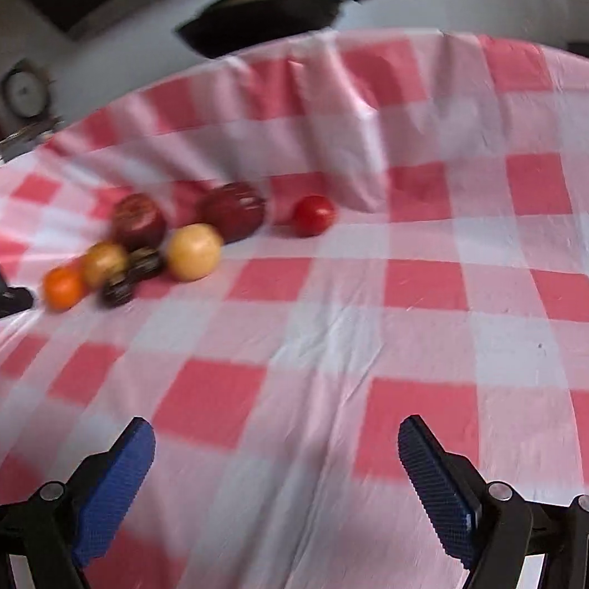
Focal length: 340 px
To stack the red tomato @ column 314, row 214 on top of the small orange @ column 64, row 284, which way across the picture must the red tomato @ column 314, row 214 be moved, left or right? Left.
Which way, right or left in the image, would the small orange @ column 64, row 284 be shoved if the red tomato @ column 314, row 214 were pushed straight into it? Left.
